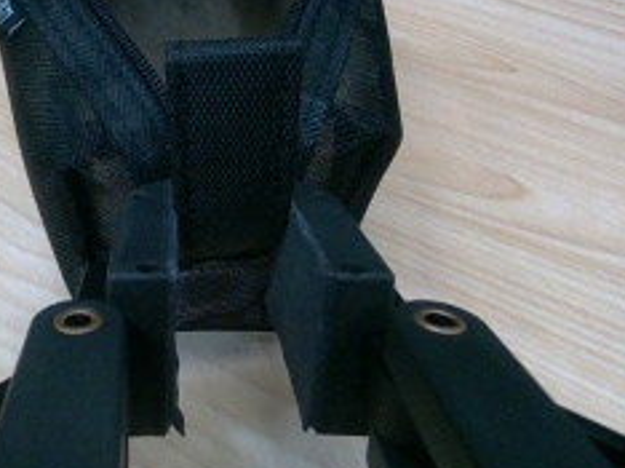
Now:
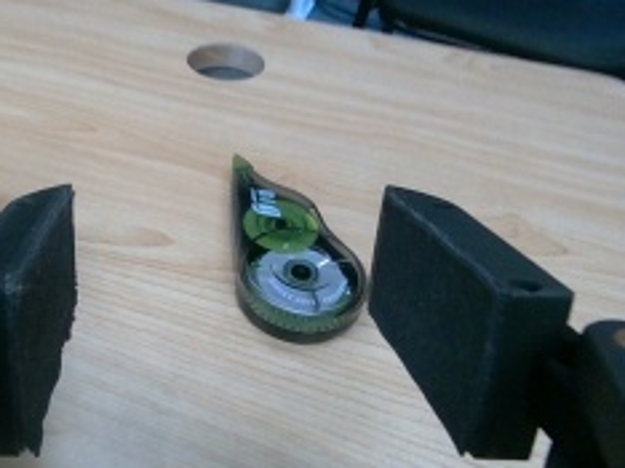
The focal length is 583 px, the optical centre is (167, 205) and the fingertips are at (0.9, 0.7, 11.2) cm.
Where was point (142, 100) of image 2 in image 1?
[567, 32]
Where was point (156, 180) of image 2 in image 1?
out of view
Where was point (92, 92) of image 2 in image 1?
[488, 14]
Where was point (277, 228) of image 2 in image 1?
out of view
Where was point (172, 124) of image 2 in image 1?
out of view
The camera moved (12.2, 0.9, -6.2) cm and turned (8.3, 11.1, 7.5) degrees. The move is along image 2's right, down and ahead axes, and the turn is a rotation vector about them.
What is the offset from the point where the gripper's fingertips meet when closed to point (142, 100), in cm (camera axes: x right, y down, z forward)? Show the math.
Same point in image 1: (567, 32)
Lens distortion: small
Corrected for the turn = (567, 32) rotated by (-8.3, -11.1, -7.5) degrees = (392, 96)
Disparity in x = 392 - 142 = 250 px
Pixels from centre = 392 - 167 = 225 px
Depth = (focal length * move right - pixels from centre * move ahead) / disparity = (583 * 12.2 - 225 * (-6.2)) / 250 = (7112.6 - (-1395)) / 250 = 8507.6 / 250 = 34.0 cm
Right of the camera = (x - centre x) * depth / focal length = (142 - 167) * 34.0 / 583 = -1.5 cm
Down from the camera = (y - centre y) * depth / focal length = (100 - 205) * 34.0 / 583 = -6.1 cm
Offset = (right, down, depth) - fingertips = (-1.5, -6.1, 34.0) - (0.9, 0.7, 11.2) = (-2.4, -6.8, 22.8) cm
Between the fingers? no
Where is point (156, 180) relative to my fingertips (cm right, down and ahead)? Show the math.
Same point in image 1: out of view, so can't triangulate
Depth ~ 28.3 cm
Right of the camera = (x - centre x) * depth / focal length = (156 - 167) * 28.3 / 583 = -0.5 cm
Down from the camera = (y - centre y) * depth / focal length = (180 - 205) * 28.3 / 583 = -1.2 cm
Offset = (right, down, depth) - fingertips = (-0.5, -1.2, 28.3) - (0.9, 0.7, 11.2) = (-1.4, -1.9, 17.1) cm
Between the fingers? no
